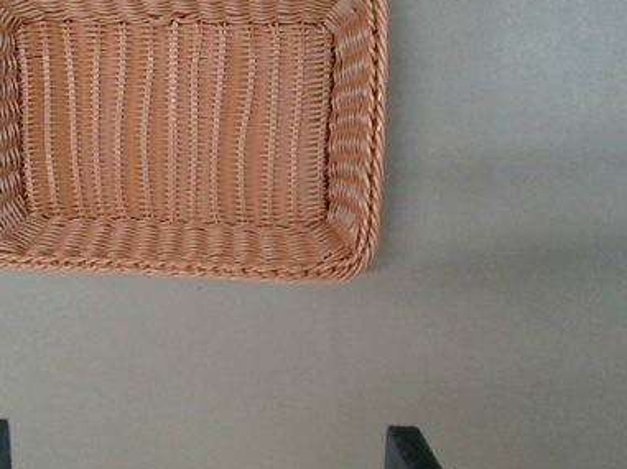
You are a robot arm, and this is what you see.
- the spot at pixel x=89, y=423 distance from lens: 0.588 m
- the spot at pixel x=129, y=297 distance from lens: 0.569 m
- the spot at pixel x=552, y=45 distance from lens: 0.552 m
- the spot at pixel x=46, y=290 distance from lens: 0.565 m
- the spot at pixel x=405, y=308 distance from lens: 0.583 m
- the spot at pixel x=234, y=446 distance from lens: 0.598 m
